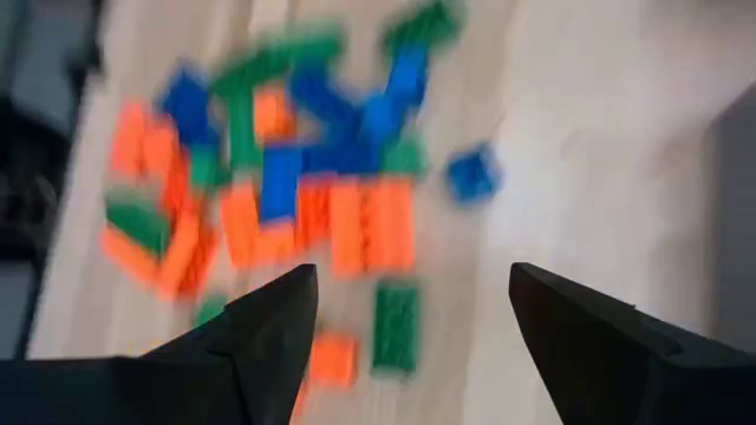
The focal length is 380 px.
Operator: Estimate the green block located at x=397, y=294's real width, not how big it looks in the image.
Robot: 3.1 centimetres
